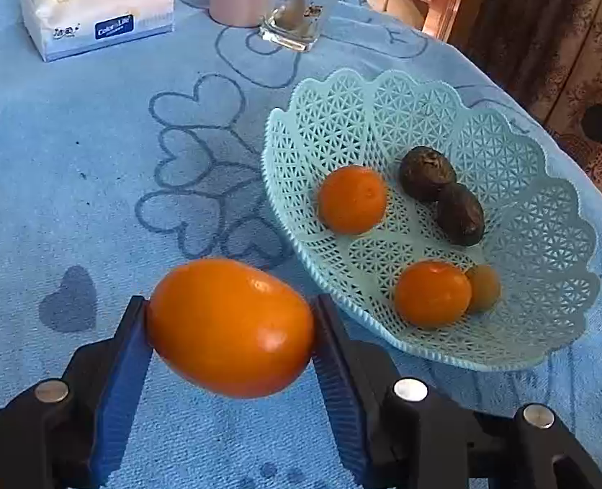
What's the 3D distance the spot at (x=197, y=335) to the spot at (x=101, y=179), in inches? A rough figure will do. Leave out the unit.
7
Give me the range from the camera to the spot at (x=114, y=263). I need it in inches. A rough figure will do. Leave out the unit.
8
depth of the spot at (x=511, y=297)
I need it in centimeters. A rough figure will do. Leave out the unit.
25
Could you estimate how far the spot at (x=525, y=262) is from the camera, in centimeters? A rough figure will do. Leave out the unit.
26
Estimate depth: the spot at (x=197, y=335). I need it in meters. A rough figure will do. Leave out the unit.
0.10
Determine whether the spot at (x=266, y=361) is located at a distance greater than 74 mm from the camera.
yes
